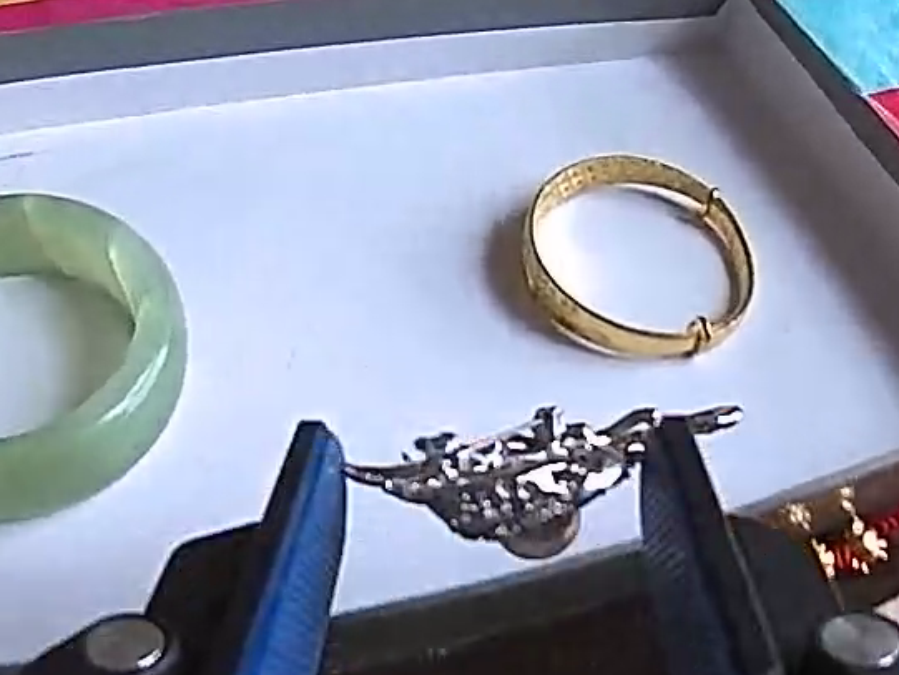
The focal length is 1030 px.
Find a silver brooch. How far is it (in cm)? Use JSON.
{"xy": [520, 482], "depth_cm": 13.7}
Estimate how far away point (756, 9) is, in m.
0.308
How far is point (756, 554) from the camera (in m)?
0.097
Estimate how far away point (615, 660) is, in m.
0.179
